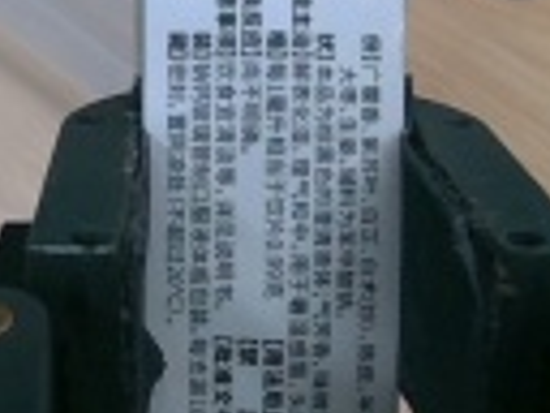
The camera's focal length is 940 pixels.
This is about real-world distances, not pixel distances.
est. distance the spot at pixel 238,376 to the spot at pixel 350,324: 0.013 meters
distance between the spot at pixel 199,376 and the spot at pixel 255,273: 0.012 meters
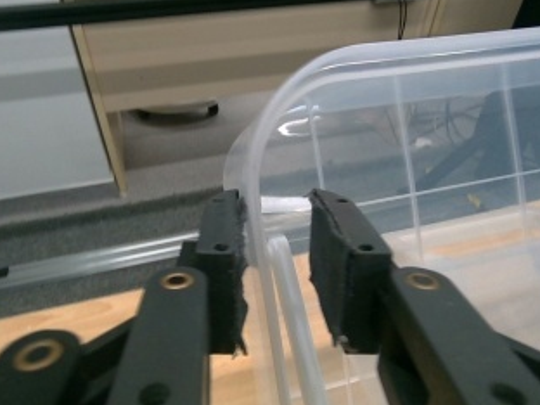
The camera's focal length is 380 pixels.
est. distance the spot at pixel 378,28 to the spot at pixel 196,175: 0.831 meters
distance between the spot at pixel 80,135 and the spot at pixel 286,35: 0.736 meters
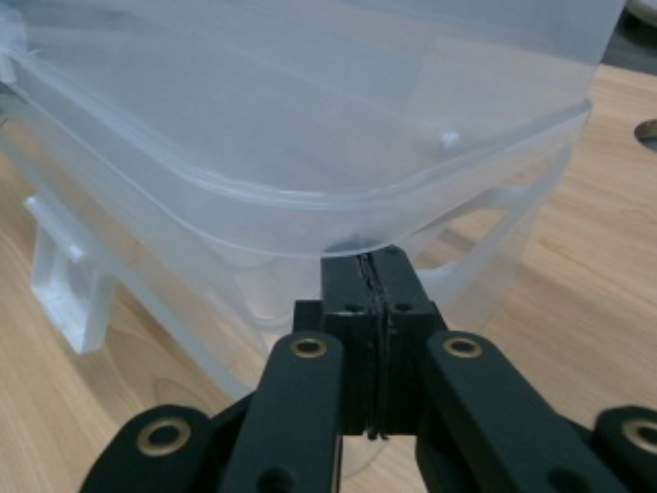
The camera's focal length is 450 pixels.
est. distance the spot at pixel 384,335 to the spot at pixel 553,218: 0.262 meters
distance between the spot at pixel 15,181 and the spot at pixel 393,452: 0.405 meters
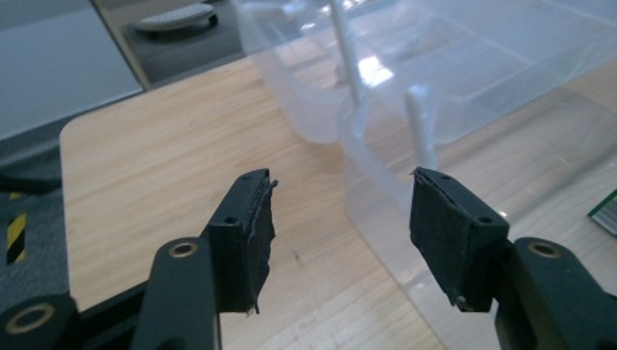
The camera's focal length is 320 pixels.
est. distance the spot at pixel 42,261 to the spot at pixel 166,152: 0.895 meters
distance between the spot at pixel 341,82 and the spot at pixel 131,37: 1.804 meters
